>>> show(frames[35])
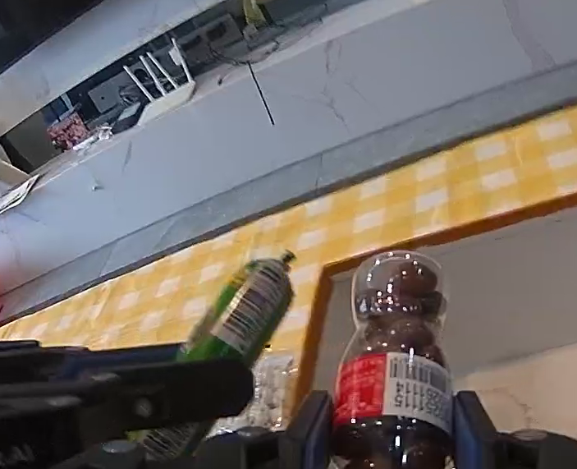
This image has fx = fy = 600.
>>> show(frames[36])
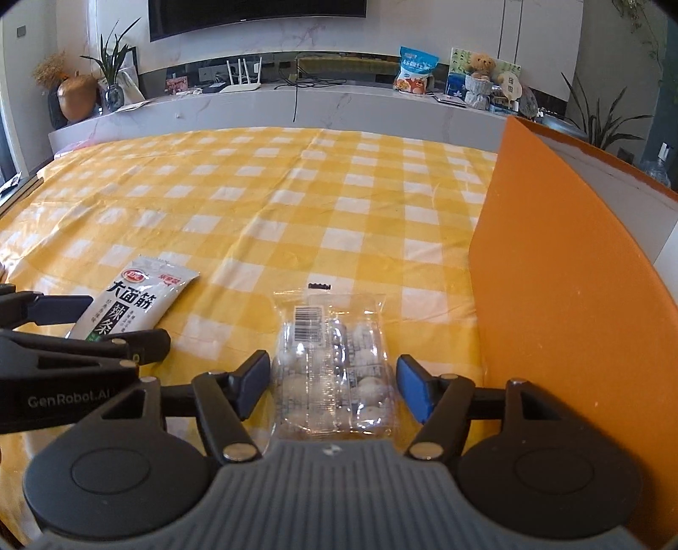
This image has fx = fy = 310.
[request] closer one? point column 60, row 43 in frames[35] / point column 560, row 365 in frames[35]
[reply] Point column 560, row 365 in frames[35].
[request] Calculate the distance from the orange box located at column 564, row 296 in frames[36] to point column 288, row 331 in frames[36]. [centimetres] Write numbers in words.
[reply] Twelve centimetres.
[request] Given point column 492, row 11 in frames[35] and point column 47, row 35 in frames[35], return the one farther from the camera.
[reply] Point column 47, row 35 in frames[35].
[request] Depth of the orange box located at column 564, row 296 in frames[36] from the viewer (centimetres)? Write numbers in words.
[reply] Nine centimetres.
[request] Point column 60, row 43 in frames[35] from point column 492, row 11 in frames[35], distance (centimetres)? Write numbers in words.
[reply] One hundred thirty-nine centimetres.
